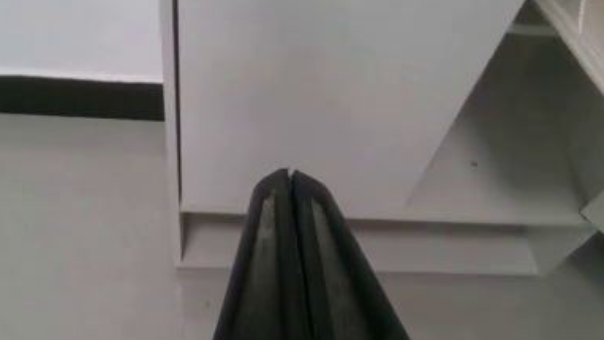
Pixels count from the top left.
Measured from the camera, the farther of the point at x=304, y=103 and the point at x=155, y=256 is the point at x=155, y=256.
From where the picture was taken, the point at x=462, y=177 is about 52.4 centimeters away.
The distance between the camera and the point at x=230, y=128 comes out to 38.1 centimeters.
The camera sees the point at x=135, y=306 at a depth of 50.6 centimeters.
